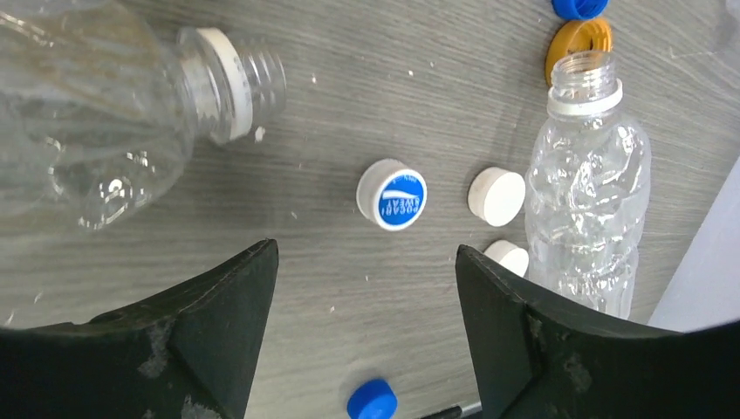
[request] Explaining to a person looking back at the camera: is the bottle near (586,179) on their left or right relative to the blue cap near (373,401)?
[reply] Left.
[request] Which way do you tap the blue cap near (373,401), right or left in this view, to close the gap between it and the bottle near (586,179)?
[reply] Right.
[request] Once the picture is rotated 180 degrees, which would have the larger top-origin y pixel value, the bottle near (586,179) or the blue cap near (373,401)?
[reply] The bottle.
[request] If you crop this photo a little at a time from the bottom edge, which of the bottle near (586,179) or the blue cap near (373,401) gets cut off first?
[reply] The blue cap.
